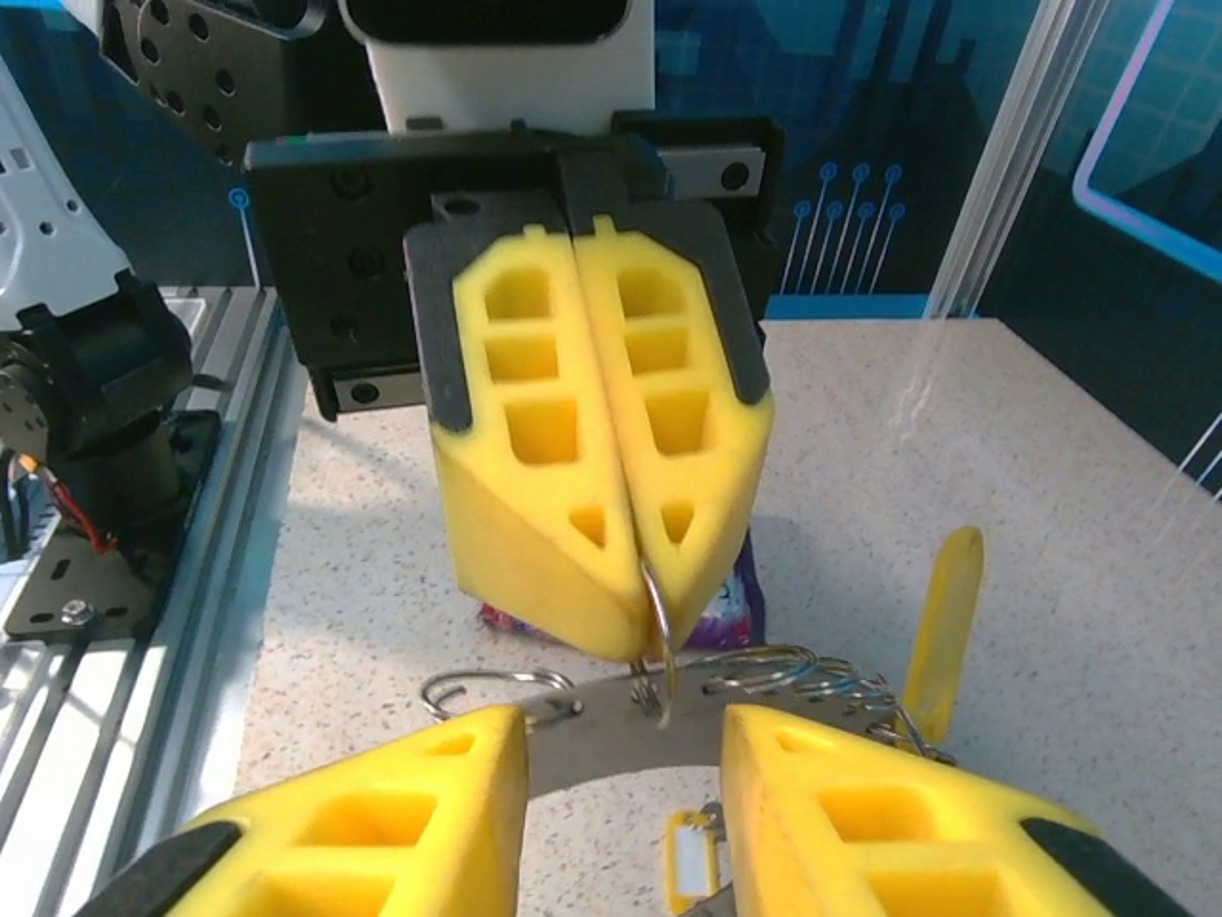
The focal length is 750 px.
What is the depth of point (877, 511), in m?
0.538
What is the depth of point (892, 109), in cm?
72.6
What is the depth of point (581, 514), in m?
0.100
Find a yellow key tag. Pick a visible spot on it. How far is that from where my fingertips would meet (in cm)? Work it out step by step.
Where the fingertips would meet: pixel (625, 743), depth ~ 9.3 cm
Yellow key tag: pixel (690, 845), depth ~ 33.6 cm
Ahead = object depth - fingertip depth = 33.6 - 9.3 = 24.3 cm
Right of the fingertips ~ 3.3 cm
Down from the fingertips ~ 13.7 cm
Total distance = sqrt(ahead**2 + right**2 + down**2) = sqrt(24.3**2 + 3.3**2 + 13.7**2) = 28.1 cm
